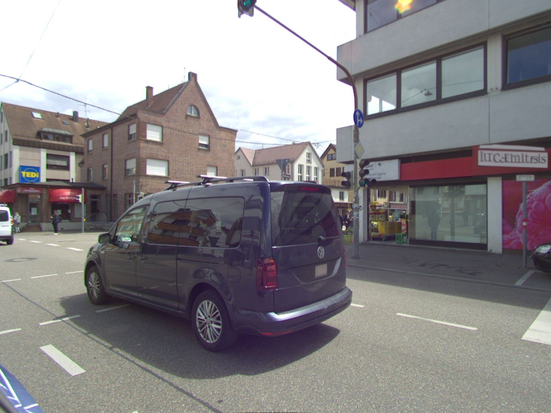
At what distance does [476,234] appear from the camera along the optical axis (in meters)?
13.8

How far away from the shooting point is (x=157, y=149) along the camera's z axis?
2988cm

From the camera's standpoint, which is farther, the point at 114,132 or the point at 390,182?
the point at 114,132

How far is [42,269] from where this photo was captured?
9.15 metres

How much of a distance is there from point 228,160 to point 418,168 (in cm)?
2533

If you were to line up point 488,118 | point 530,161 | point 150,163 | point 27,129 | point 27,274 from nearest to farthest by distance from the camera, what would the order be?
point 27,274 < point 530,161 < point 488,118 < point 150,163 < point 27,129

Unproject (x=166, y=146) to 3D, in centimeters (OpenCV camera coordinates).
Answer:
(-969, -520, 3057)

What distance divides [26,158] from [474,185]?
155 ft

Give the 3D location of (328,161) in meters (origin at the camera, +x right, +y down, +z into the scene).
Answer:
(8.94, -7.36, 58.05)

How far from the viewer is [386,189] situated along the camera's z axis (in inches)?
634

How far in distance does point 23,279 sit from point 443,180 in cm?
1312

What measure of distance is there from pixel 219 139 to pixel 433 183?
83.9 ft

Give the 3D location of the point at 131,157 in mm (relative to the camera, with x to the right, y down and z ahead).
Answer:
(-12354, -4117, 29570)

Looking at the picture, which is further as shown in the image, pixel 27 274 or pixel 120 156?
pixel 120 156

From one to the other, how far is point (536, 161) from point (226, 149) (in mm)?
29657

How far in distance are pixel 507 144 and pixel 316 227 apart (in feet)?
36.4

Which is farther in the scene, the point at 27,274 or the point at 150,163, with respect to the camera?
the point at 150,163

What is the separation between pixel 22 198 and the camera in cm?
2964

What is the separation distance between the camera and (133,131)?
29.8m

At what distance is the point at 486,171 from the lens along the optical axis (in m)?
11.3

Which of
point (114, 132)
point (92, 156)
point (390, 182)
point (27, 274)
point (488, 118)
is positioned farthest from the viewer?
point (92, 156)

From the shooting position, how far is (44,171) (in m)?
42.8

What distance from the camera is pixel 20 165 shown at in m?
41.1
